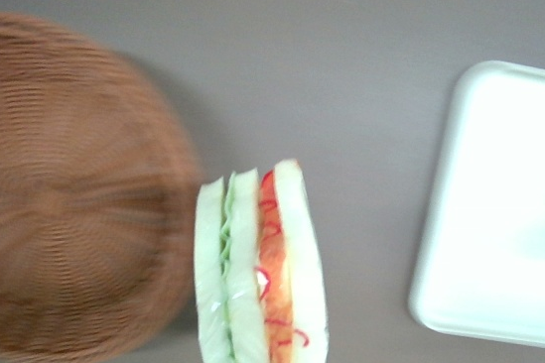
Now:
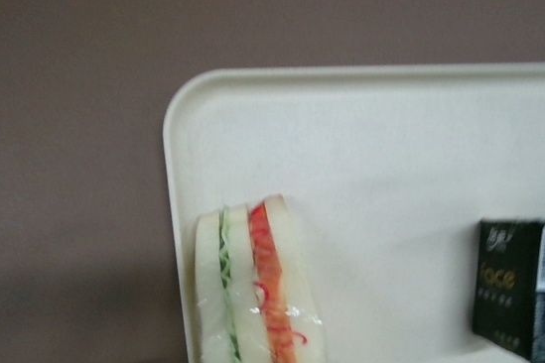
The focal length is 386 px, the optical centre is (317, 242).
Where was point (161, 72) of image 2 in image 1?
[460, 51]
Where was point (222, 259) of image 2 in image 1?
moved
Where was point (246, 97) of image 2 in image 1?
[503, 77]
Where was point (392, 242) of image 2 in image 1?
out of view
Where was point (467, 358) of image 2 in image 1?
out of view
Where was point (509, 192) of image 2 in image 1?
out of view
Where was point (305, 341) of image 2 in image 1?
moved
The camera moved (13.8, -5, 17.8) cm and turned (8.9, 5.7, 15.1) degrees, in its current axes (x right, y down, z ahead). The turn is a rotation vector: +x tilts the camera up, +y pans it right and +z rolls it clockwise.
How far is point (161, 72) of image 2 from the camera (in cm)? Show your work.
In image 1: (460, 51)
Lens distortion: small
With the camera's turn undone = (460, 51) rotated by (-8.9, -5.7, -15.1) degrees = (369, 101)
Parallax in x = 369 - 161 = 208 px
Pixels from centre = 369 - 317 = 52 px
Depth = (focal length * move right - pixels from centre * move ahead) / parallax = (386 * 13.8 - 52 * 17.8) / 208 = (5326.8 - 925.6) / 208 = 4401.2 / 208 = 21.2 cm
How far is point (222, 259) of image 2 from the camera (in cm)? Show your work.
In image 1: it moved, so can't triangulate
Depth ~ 16.3 cm
